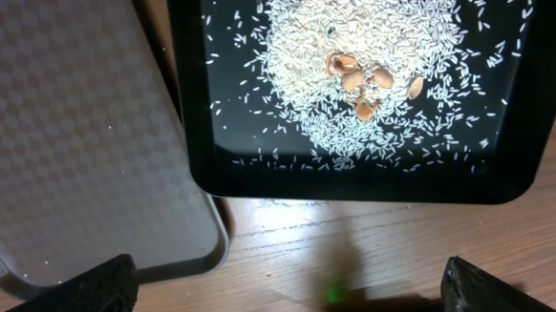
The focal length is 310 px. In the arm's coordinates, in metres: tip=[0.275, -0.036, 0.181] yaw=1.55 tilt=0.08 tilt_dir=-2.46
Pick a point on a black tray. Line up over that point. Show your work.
Black tray: at (531, 77)
Spot straight below the gripper: (298, 132)
Offset right in the picture ≈ 0.176 m
Offset up in the picture ≈ 0.051 m
Picture right, in the arm's axes = (cos(yaw), sin(yaw)) = (cos(1.55), sin(1.55)) = (0.021, 1.000)
Picture up, in the arm's axes = (-sin(yaw), cos(yaw)) = (-1.000, 0.021)
Move = offset right × picture right + offset up × picture up = 0.176 × (0.021, 1.000) + 0.051 × (-1.000, 0.021) = (-0.047, 0.177) m
Goal = tip + move = (0.275, -0.036) + (-0.047, 0.177) = (0.228, 0.141) m
Length of the move = √((-0.047)² + 0.177²) = 0.183 m
Already lined up (within 0.02 m)? 0.183 ≥ 0.02, so no
